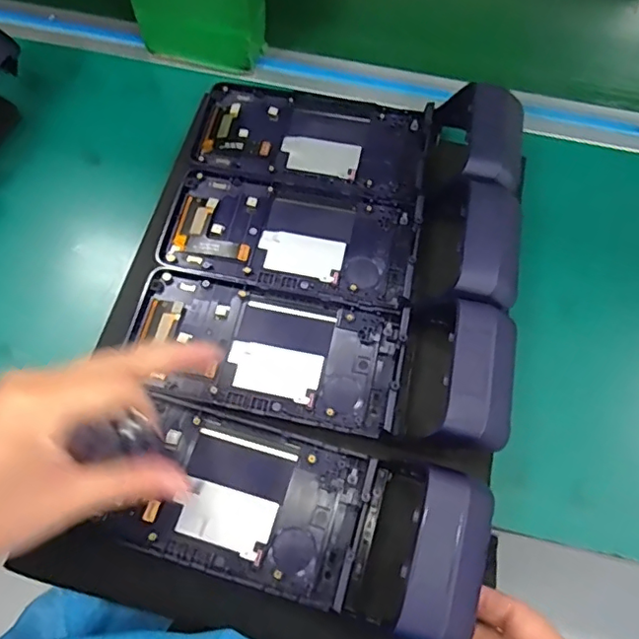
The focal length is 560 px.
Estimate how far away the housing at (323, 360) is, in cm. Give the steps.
Endpoints: (131, 338), (512, 377)
True size ≈ 22.9 cm
Size in the image = √((512 − 131)² + (377 − 338)²) = 383 px
Depth = focal length × true size / size in the image = 560 × 22.9 / 383 = 33.5 cm
